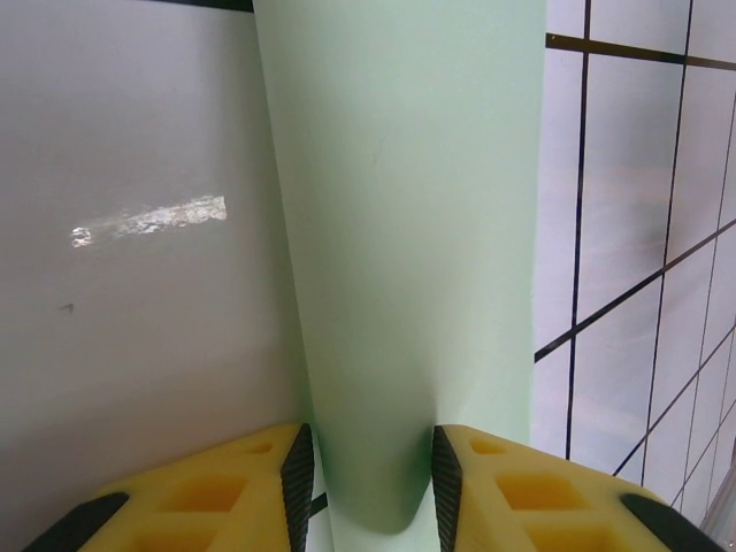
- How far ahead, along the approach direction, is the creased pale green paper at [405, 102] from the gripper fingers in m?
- I'd say 0.031 meters.
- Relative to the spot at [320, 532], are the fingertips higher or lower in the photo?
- The fingertips are higher in the photo.
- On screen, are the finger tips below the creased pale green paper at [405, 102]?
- Yes.
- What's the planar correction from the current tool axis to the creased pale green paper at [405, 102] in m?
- 0.007 meters right and 0.063 meters up to line up with the creased pale green paper at [405, 102].
